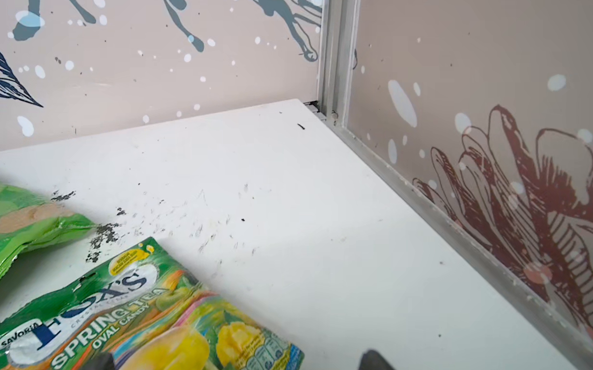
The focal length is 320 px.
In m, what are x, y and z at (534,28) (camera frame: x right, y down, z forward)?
(0.165, -0.104, 0.264)

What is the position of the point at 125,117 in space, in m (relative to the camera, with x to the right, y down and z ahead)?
(-0.255, -0.094, 0.445)

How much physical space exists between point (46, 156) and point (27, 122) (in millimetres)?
71

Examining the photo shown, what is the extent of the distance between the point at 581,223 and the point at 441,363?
145mm

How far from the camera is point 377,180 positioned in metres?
0.358

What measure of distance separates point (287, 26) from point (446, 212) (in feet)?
1.023

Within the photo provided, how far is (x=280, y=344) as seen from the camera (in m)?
0.194

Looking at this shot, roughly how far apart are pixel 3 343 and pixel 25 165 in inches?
11.25

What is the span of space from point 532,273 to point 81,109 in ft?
1.765

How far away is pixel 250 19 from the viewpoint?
0.450 metres

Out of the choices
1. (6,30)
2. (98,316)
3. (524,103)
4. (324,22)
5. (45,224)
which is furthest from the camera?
(324,22)

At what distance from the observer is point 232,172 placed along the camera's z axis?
36.1 cm

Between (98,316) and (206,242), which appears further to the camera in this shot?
(206,242)

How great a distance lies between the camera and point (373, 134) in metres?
0.484

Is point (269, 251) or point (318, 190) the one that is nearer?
point (269, 251)

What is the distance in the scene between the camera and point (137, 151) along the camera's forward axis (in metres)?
0.387

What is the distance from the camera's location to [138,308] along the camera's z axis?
0.183 metres

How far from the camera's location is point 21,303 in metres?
0.218

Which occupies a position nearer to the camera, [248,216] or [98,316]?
[98,316]

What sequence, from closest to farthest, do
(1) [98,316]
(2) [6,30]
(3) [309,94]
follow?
1. (1) [98,316]
2. (2) [6,30]
3. (3) [309,94]

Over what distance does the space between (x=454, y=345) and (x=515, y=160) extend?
0.157 metres

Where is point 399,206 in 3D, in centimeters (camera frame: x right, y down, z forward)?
(9.2, 1.8, 32.7)

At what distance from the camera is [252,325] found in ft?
0.641
